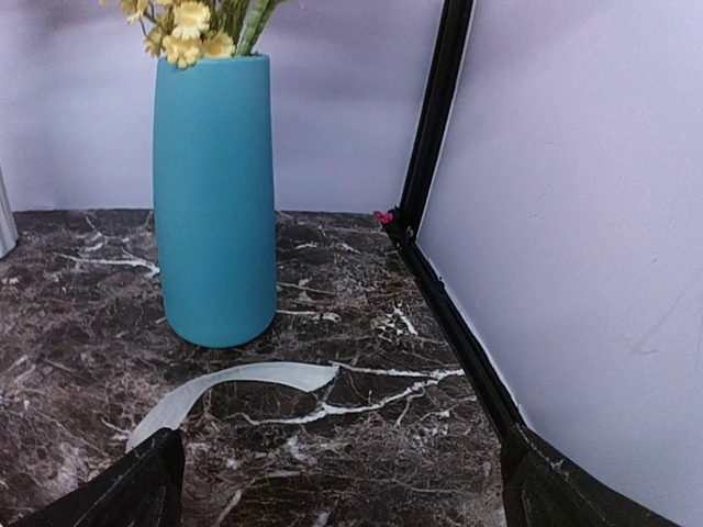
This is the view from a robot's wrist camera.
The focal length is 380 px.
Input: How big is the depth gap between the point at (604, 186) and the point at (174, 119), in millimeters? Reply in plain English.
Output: The difference in camera distance, the point at (604, 186) minus the point at (174, 119), is 50 mm.
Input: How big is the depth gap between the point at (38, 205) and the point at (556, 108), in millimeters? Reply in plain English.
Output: The difference in camera distance, the point at (38, 205) minus the point at (556, 108), is 156 mm.
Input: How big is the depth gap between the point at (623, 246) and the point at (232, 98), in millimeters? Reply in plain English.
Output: The difference in camera distance, the point at (623, 246) minus the point at (232, 98), is 34 mm.
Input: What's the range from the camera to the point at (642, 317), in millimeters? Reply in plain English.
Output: The distance from the camera to the point at (642, 317) is 209 mm.
